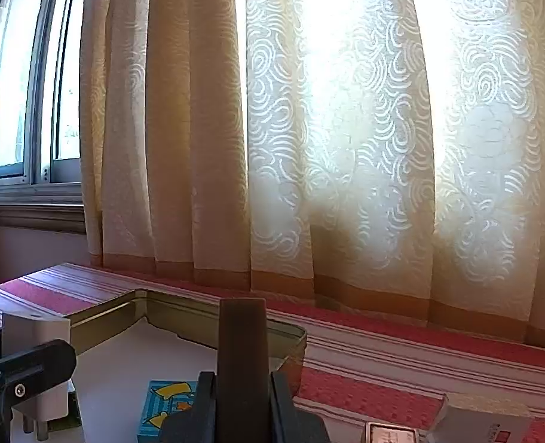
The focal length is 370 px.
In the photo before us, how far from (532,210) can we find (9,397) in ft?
1.685

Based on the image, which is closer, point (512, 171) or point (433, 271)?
point (512, 171)

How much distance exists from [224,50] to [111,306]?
0.363m

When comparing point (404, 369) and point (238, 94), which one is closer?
point (404, 369)

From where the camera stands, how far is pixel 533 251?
1.270 ft

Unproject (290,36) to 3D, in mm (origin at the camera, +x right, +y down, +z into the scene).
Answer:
(30, -257, 462)

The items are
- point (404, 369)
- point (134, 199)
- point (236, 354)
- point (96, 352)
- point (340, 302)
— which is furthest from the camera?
point (134, 199)

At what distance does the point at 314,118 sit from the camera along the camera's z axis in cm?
50.7

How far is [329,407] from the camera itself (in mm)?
273

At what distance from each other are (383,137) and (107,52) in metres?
0.482

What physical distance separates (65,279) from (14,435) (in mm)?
404

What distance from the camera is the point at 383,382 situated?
0.315m

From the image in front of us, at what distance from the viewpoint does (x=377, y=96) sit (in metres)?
0.426

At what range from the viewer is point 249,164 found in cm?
48.8

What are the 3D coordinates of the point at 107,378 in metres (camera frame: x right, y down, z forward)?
(-0.142, 0.132, 0.273)

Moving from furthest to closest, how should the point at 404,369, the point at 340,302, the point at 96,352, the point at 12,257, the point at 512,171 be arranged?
the point at 12,257 > the point at 340,302 > the point at 512,171 > the point at 404,369 > the point at 96,352

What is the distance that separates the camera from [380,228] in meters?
0.454

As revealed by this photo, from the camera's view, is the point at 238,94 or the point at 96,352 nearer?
the point at 96,352

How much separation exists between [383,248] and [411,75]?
22.3 centimetres

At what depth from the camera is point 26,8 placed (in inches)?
30.44

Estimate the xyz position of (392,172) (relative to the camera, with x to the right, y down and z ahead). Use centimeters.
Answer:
(14.6, -6.3, 43.2)

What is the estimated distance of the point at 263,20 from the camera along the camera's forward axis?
43.7 centimetres

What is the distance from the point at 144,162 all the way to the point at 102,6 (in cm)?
34.1
